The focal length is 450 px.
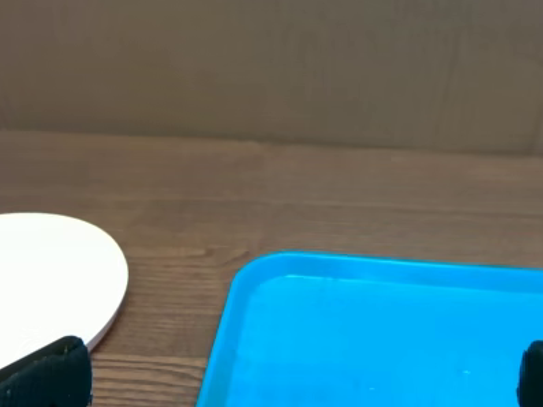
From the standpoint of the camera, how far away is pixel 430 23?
0.52 meters

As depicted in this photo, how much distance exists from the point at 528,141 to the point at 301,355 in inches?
19.13

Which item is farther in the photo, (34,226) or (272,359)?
(34,226)

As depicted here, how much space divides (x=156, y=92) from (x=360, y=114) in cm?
27.2

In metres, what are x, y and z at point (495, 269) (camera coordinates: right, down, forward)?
(0.185, 0.055, 0.351)

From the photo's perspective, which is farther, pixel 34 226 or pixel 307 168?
pixel 307 168

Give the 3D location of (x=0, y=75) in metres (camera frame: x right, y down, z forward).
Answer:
(-0.355, -0.168, 0.608)

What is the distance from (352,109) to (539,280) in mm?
325

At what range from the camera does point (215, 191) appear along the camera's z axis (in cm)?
48.9

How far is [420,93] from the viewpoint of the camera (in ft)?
1.86

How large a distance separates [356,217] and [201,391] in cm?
24.4

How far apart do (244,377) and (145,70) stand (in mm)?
437

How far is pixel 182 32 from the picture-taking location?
1.815 ft

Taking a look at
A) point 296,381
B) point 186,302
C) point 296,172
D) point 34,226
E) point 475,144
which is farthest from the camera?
point 475,144

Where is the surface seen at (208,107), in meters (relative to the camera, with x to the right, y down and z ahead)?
(-0.083, -0.129, 0.603)

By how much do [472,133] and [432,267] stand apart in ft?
1.02

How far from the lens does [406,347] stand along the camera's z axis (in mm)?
301

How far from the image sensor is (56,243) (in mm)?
375

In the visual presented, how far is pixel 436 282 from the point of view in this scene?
1.167ft

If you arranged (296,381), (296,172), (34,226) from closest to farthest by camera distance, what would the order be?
(296,381) < (34,226) < (296,172)

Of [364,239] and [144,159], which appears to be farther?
[144,159]

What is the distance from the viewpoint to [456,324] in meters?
0.32

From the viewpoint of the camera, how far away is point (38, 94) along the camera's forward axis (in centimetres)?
61.6
